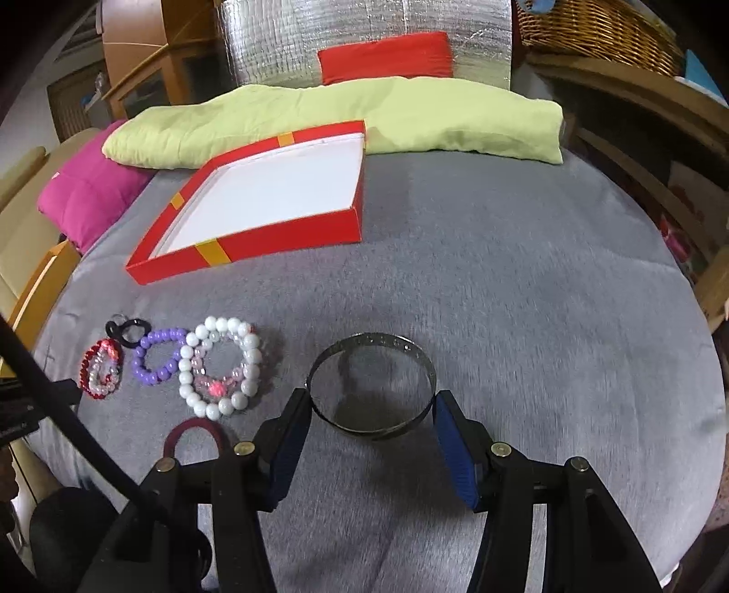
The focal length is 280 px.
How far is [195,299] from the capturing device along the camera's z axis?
198 mm

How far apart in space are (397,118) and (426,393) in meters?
0.383

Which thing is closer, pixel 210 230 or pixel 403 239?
pixel 403 239

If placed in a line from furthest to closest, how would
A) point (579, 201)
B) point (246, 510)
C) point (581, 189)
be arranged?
point (581, 189) > point (579, 201) > point (246, 510)

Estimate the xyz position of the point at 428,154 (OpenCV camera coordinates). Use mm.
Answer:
(82, -233, 335)

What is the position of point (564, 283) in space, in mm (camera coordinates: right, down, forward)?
(150, -30, 177)

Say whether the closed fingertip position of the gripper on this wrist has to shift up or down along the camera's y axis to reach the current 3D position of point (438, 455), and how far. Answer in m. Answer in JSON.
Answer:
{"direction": "down", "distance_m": 0.027}

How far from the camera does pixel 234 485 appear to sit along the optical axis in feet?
0.189

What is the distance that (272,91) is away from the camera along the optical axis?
481 mm

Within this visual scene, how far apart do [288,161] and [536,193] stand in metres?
0.332

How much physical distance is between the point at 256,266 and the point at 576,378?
0.796 feet

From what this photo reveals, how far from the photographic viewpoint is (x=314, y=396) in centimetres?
14.3

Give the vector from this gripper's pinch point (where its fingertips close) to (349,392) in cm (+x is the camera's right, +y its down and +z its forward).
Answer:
(-1.2, 0.1, 1.3)

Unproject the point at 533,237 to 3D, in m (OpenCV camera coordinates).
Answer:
(0.146, -0.075, 0.211)

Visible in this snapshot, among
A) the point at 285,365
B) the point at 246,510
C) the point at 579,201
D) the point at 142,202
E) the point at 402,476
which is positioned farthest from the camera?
the point at 142,202

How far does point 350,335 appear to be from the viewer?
163mm

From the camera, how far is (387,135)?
334 mm

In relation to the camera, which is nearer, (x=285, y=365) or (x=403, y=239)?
(x=285, y=365)

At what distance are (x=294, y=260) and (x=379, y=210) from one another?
0.093 m

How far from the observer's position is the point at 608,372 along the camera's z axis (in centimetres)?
13.0

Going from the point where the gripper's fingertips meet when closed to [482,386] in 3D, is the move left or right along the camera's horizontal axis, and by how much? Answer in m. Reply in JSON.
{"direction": "right", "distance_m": 0.059}

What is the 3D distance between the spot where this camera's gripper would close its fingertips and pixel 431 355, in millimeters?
44

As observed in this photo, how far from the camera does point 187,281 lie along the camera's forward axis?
21.4 cm

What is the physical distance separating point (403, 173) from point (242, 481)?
0.328m

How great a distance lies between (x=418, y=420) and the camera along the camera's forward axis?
4.81 inches

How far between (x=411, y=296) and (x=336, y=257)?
0.221ft

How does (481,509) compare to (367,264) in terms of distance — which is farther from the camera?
(367,264)
